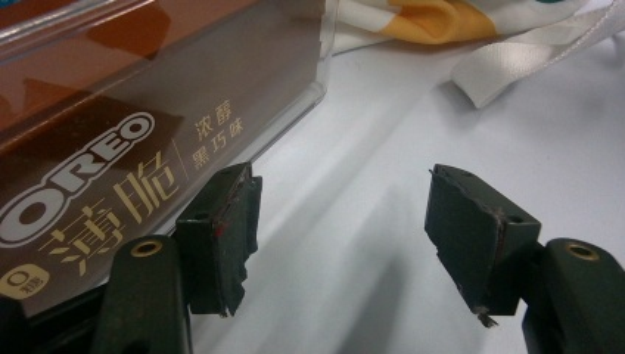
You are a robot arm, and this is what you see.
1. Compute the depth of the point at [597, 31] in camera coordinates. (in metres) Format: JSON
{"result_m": 0.120}
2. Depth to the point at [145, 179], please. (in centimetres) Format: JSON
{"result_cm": 9.2}
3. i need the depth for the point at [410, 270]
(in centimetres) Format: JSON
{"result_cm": 11.3}
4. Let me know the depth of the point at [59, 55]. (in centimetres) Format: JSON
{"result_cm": 6.1}
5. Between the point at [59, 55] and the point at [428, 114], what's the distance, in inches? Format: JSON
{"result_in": 5.8}
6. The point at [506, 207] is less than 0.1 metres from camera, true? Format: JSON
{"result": true}
